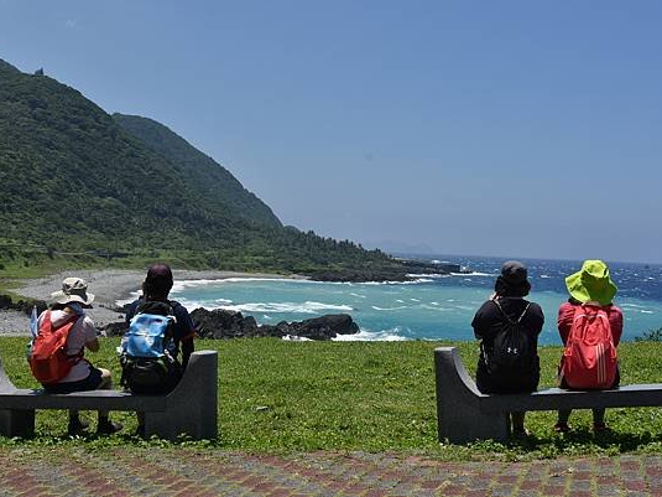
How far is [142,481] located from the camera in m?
6.03

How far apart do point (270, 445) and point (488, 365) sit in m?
2.41

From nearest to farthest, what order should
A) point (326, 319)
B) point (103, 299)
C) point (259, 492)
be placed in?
point (259, 492)
point (326, 319)
point (103, 299)

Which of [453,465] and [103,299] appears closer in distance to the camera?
[453,465]

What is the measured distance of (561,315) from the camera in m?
7.47

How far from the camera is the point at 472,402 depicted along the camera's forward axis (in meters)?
7.23

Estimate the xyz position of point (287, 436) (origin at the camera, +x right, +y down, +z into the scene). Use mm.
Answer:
(-497, 2161, 8325)

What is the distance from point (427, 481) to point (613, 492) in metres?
1.38

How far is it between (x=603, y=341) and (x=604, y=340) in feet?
0.06

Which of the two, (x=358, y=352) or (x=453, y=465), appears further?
(x=358, y=352)

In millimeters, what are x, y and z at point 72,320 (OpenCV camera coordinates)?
(-2777, 772, 7808)

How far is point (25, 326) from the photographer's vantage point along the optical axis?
44.1 metres

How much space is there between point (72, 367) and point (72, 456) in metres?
1.23

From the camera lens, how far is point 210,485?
5.91 m

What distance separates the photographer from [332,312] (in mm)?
76439

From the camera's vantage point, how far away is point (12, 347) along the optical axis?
66.5ft

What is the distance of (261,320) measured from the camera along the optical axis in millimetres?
65687

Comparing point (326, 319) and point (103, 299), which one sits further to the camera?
point (103, 299)

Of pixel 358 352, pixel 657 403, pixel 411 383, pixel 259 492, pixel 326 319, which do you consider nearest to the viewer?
pixel 259 492

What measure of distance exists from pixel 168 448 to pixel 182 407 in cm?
43

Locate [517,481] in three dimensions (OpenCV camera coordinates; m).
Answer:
(1.44, 1.79, 5.57)

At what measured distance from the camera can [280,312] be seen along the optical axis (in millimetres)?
74489

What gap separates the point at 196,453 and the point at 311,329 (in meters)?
43.3
